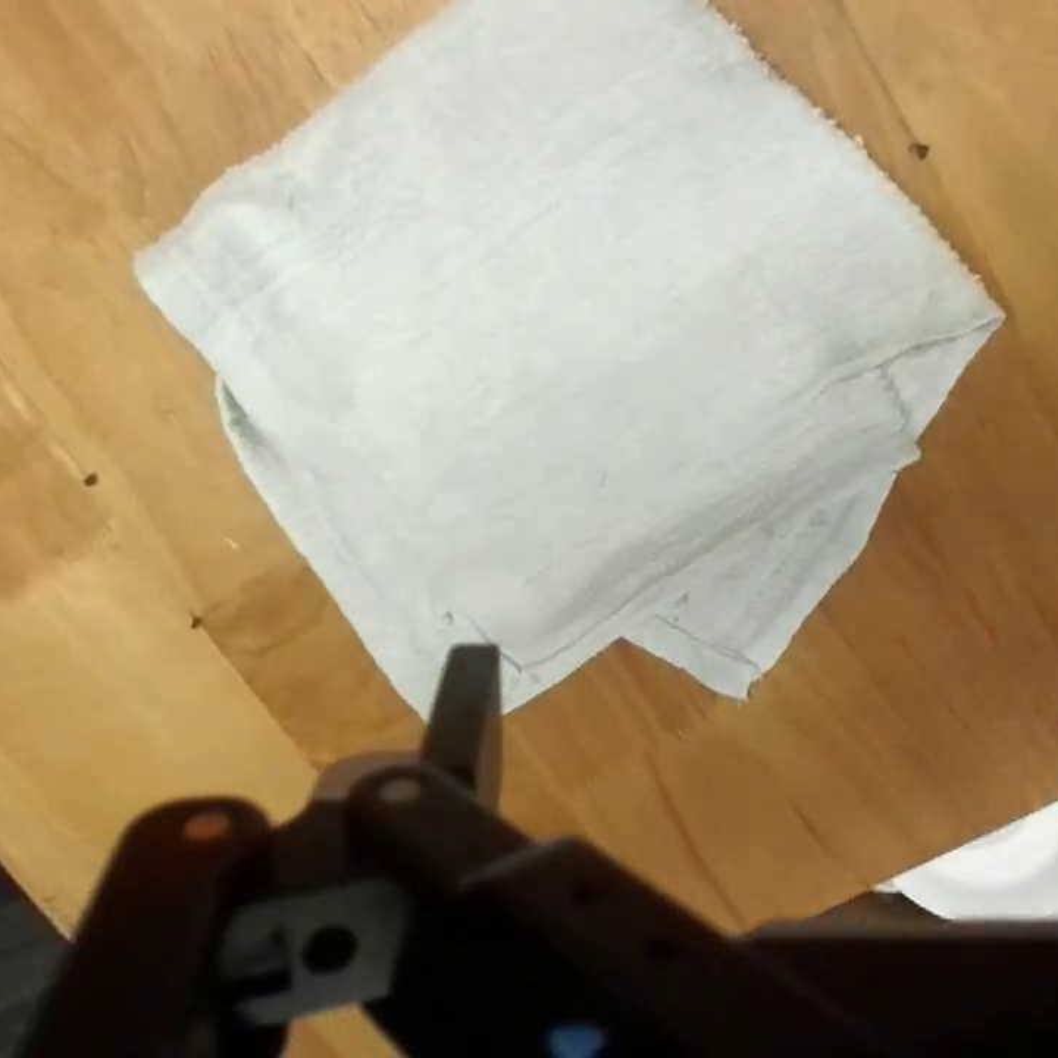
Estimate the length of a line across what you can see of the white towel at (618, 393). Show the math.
True span ≈ 23.1 cm
Edges: (372, 69), (796, 629)
Apparent span = sqrt((796 - 372)^2 + (629 - 69)^2) = 702 px
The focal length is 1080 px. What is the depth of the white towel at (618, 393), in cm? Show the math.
Distance from the camera = focal length * true span / apparent span = 1080 * 23.1 / 702 = 35.5 cm
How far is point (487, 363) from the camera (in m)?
0.352
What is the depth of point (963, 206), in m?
0.340
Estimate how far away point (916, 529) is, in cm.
37.3
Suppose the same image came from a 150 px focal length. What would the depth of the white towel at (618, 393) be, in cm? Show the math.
Distance from the camera = focal length * true span / apparent span = 150 * 23.1 / 702 = 4.9 cm
